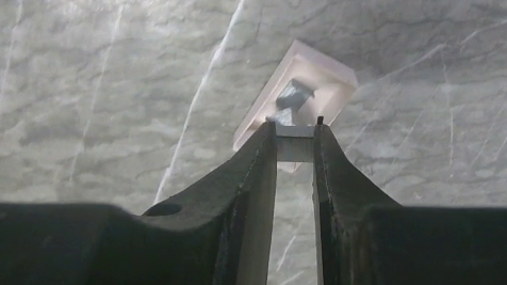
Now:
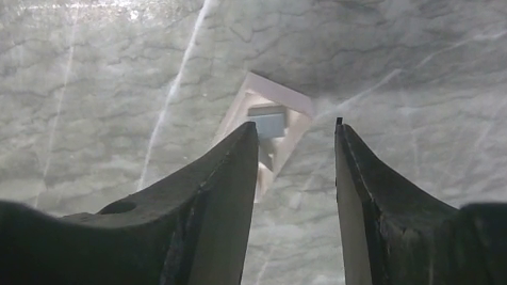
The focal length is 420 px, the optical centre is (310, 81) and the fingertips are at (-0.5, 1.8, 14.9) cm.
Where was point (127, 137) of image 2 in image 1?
[168, 100]
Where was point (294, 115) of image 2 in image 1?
[336, 85]
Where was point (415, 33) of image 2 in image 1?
[463, 8]
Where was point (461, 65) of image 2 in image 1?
[506, 43]
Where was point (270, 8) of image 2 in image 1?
out of view
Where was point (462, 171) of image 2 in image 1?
[497, 153]
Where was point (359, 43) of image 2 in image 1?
[406, 15]
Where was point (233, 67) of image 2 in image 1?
[279, 34]
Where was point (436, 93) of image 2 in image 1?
[478, 71]
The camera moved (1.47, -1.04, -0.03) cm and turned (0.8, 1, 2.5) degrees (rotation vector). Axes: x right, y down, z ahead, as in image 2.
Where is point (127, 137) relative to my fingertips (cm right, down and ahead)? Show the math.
Same point in image 1: (168, 100)
Lens distortion: small
Corrected for the turn = (168, 100) rotated by (-0.8, -1, -2.5) degrees = (161, 112)
Disparity in x = 161 − 127 = 34 px
Pixels from centre = 161 − 310 = -149 px
Depth = (focal length × move right − pixels from centre × move ahead) / disparity = (420 × 1.47 − (-149) × (-0.03)) / 34 = (617.4 − 4.47) / 34 = 612.93 / 34 = 18.0 cm
Right of the camera = (x − centre x) × depth / focal length = (127 − 310) × 18.0 / 420 = -7.8 cm
Down from the camera = (y − centre y) × depth / focal length = (137 − 81) × 18.0 / 420 = 2.4 cm
From the fingertips = (right, down, depth) − fingertips = (-7.8, 2.4, 18.0) − (-0.5, 1.8, 14.9) = (-7.3, 0.6, 3.1) cm
Would the fingertips close on that exact spot? no
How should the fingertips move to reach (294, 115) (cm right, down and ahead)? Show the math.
Same point in image 1: (336, 85)
Lens distortion: small
Corrected for the turn = (336, 85) rotated by (-0.8, -1, -2.5) degrees = (329, 90)
Disparity in x = 329 − 294 = 35 px
Pixels from centre = 329 − 310 = 19 px
Depth = (focal length × move right − pixels from centre × move ahead) / disparity = (420 × 1.47 − 19 × (-0.03)) / 35 = (617.4 − (-0.57)) / 35 = 617.97 / 35 = 17.7 cm
Right of the camera = (x − centre x) × depth / focal length = (294 − 310) × 17.7 / 420 = -0.7 cm
Down from the camera = (y − centre y) × depth / focal length = (115 − 81) × 17.7 / 420 = 1.4 cm
From the fingertips = (right, down, depth) − fingertips = (-0.7, 1.4, 17.7) − (-0.5, 1.8, 14.9) = (-0.2, -0.4, 2.8) cm
Would the fingertips close on that exact spot? no
